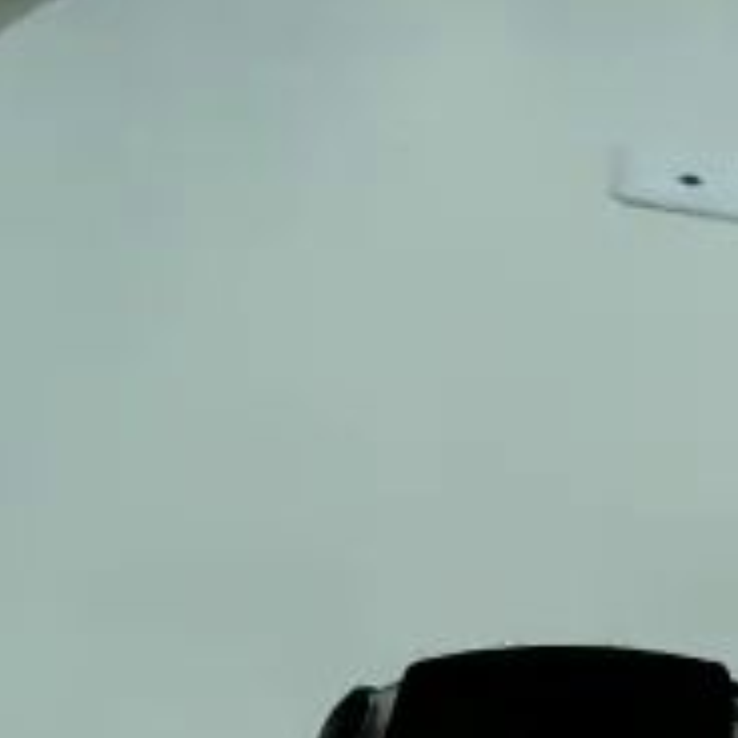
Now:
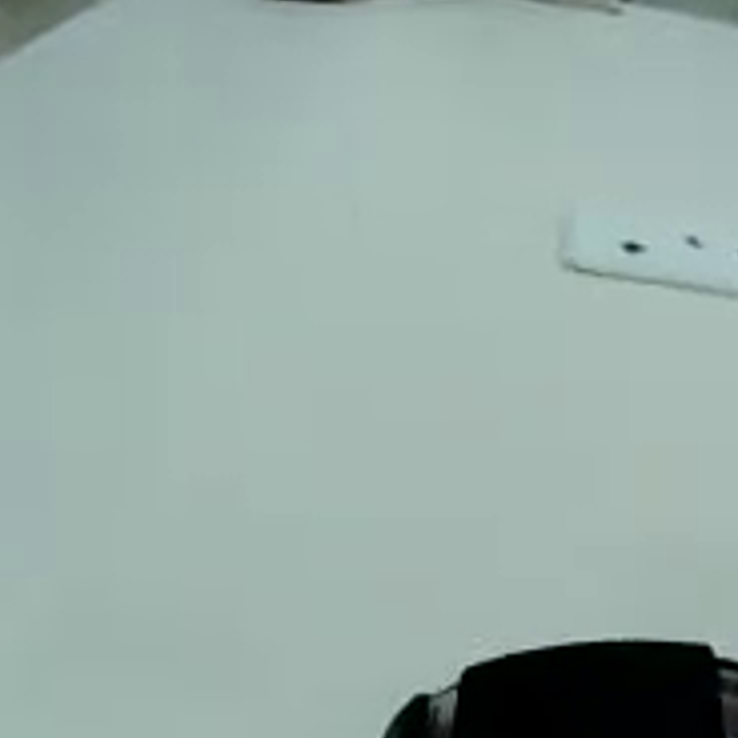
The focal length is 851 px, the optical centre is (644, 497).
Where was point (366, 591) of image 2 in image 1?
[365, 544]
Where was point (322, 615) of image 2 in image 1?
[315, 569]
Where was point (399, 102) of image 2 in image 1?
[454, 35]
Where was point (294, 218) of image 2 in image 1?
[332, 150]
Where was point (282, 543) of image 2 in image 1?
[280, 489]
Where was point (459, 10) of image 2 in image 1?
out of view
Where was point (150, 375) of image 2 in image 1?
[163, 311]
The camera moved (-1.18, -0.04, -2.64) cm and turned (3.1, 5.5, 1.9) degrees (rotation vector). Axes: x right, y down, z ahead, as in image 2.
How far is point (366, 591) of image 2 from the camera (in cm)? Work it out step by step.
Match in image 1: (365, 544)
Lens distortion: too large to triangulate
Depth by eye ≈ 21.3 cm
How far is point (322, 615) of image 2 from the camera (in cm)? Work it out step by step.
Match in image 1: (315, 569)
Lens distortion: too large to triangulate
Depth by eye ≈ 20.4 cm
